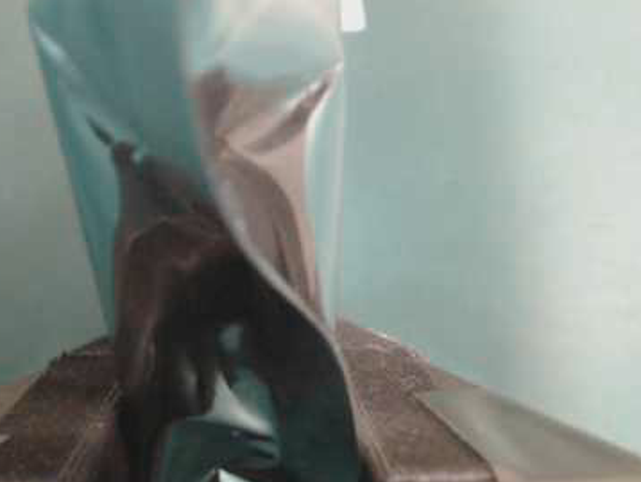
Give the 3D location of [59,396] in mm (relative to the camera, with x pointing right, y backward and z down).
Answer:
(-27, -118, 16)

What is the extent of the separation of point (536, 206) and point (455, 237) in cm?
1.3

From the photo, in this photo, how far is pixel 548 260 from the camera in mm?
170

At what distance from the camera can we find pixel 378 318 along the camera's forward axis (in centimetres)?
16.7

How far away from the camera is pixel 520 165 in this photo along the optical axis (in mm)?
175

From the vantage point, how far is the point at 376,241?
0.558ft

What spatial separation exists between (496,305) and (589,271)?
0.049 ft

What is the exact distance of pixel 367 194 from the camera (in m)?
0.172

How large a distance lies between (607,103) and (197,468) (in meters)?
0.091

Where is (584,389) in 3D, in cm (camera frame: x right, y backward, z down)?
(3.8, -16.4, 2.1)

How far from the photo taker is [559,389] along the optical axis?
164 millimetres

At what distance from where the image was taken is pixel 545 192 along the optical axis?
0.174 m

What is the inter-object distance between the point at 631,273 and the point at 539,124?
0.027 meters

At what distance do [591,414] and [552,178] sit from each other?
0.036 m

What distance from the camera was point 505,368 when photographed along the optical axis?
0.540 ft

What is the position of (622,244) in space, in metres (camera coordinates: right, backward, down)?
(0.045, -0.172, 0.001)

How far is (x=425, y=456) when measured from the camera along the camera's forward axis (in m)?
0.099
